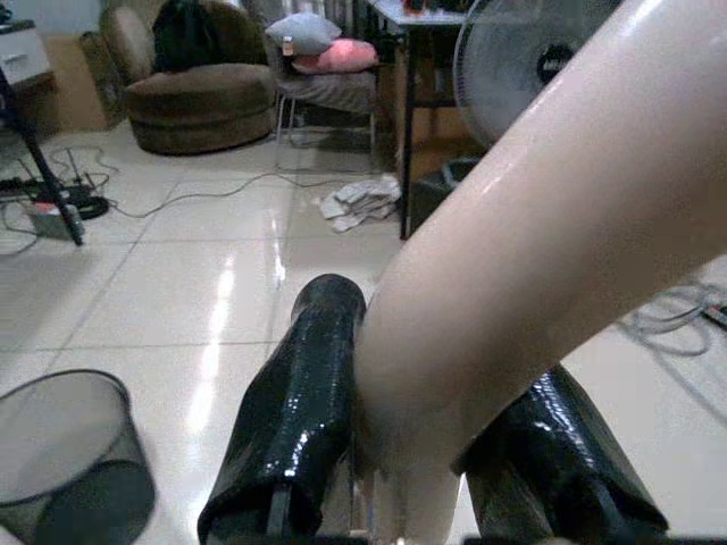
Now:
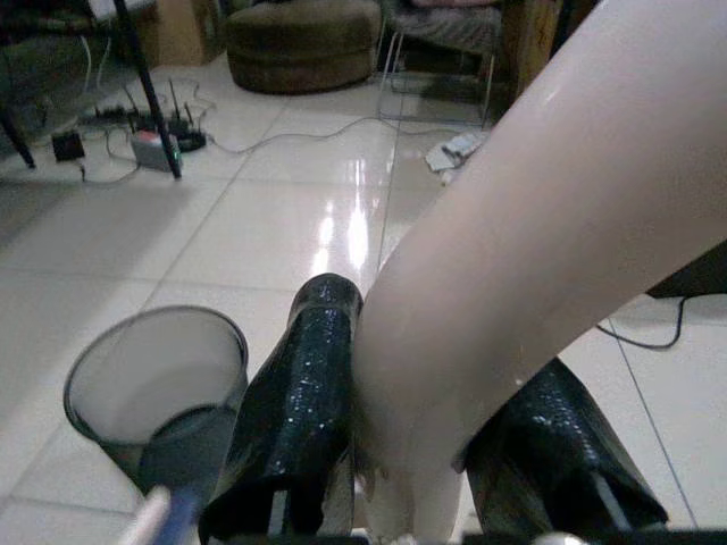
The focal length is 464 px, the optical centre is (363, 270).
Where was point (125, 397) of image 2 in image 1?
[19, 466]
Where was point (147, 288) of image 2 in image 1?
[47, 357]
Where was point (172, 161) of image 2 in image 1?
[72, 230]
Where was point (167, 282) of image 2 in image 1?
[69, 349]
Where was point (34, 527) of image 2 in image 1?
out of view
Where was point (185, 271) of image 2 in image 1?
[88, 337]
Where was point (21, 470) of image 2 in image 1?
out of view
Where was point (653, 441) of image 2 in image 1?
hidden
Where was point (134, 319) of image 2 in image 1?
[25, 389]
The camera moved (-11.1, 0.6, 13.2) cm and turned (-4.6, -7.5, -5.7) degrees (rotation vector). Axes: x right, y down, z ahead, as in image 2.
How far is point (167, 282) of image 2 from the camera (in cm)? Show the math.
Same point in image 1: (69, 349)
Lens distortion: small
With the camera's turn undone = (69, 349) rotated by (4.6, 7.5, 5.7) degrees = (146, 283)
Parallax in x = 146 − 167 = -21 px
Pixels from centre = 146 − 363 = -217 px
Depth = (focal length × move right − pixels from centre × move ahead) / parallax = (464 × (-11.1) − (-217) × 13.2) / (-21) = (-5150.4 − (-2864.4)) / (-21) = -2286 / (-21) = 108.9 cm
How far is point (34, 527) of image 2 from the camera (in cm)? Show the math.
Same point in image 1: out of view, so can't triangulate
Depth ≈ 69.5 cm
